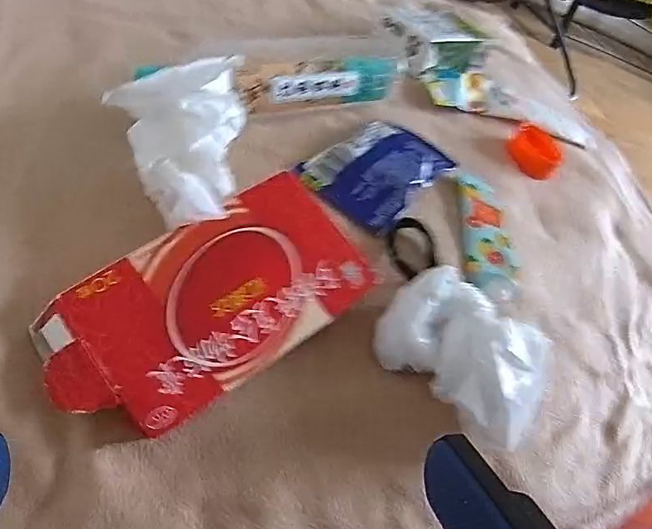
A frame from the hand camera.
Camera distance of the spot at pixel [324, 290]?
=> 23.5 centimeters.
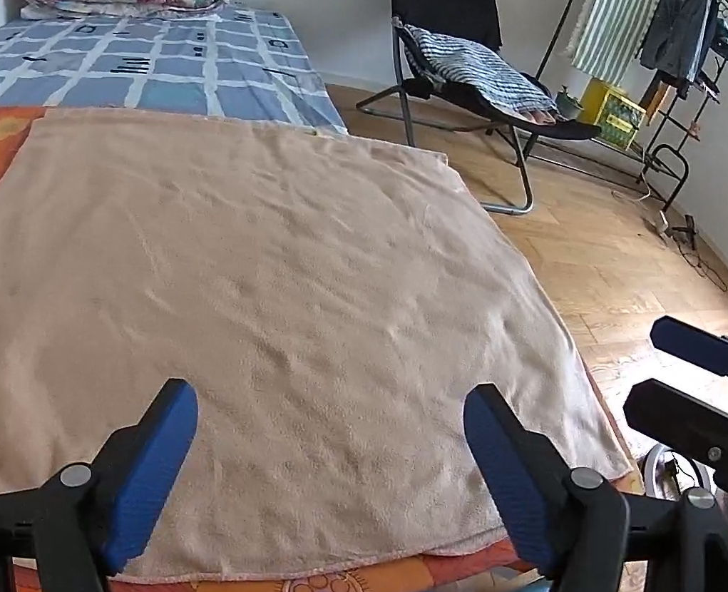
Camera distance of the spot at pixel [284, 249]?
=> 42.7 centimeters.
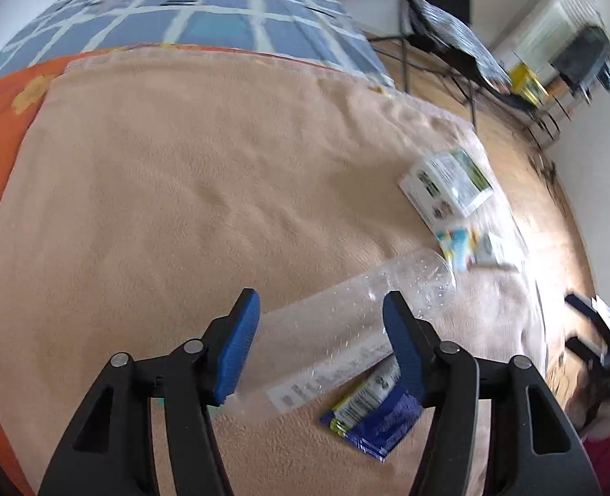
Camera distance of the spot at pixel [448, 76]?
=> 136.2 centimeters.
